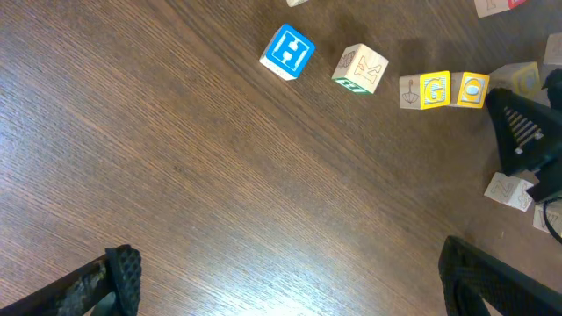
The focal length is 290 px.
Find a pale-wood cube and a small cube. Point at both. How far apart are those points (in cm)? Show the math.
Pale-wood cube: at (515, 77), depth: about 27.0 cm
Small cube: at (424, 88), depth: about 24.9 cm
Gap across the image: about 10.0 cm
Depth gap = 27.0 - 24.9 = 2.1 cm
Total distance = sqrt(gap across the image^2 + depth gap^2) = sqrt(10.0^2 + 2.1^2) = 10.2 cm
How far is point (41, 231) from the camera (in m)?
0.230
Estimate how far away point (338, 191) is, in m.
0.285
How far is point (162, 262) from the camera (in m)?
0.259
